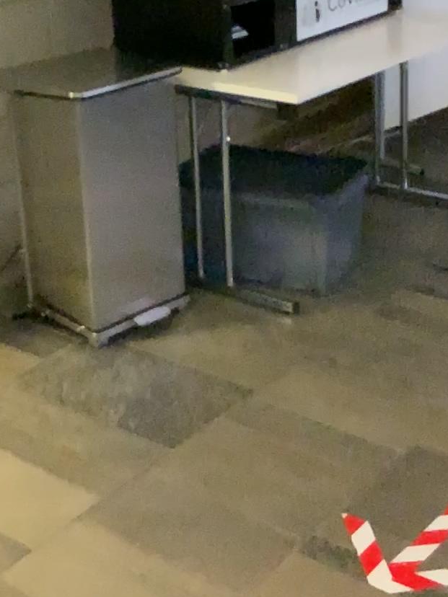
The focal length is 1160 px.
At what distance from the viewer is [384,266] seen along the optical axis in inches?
150

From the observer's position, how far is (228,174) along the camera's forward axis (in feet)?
12.0

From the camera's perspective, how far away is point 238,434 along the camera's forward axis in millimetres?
2914

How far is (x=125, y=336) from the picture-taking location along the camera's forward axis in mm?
3387

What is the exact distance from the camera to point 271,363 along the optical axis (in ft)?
10.6

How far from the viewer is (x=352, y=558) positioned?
2.46 m

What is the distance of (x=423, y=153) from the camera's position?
4.81 meters

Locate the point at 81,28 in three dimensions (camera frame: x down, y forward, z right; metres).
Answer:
(-0.94, 3.98, -0.50)

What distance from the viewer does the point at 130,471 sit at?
2.78 meters

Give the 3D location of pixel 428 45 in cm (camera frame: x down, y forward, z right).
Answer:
(-82, 373, 67)

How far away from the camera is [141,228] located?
345 centimetres
